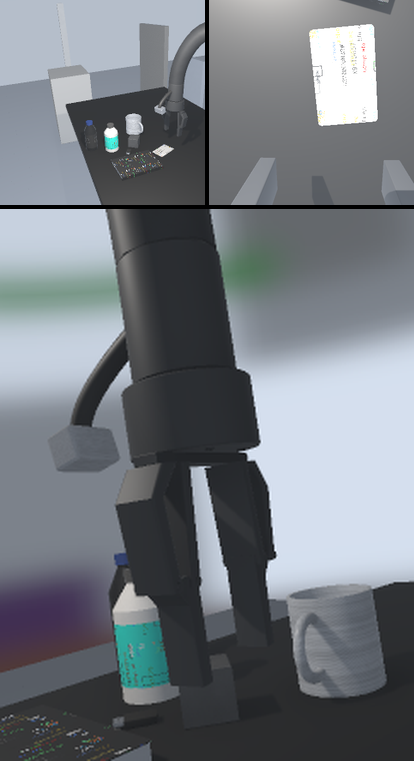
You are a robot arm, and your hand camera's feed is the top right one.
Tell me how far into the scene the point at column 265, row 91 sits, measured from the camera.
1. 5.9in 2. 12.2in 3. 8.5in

3. 8.5in

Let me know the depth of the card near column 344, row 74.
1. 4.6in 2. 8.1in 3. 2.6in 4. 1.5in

2. 8.1in

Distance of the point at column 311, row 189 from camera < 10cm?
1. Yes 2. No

2. No

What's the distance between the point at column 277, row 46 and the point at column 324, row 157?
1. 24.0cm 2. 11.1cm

2. 11.1cm

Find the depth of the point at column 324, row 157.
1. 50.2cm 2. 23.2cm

2. 23.2cm

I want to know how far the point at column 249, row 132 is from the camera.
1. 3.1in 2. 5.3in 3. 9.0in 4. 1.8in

3. 9.0in

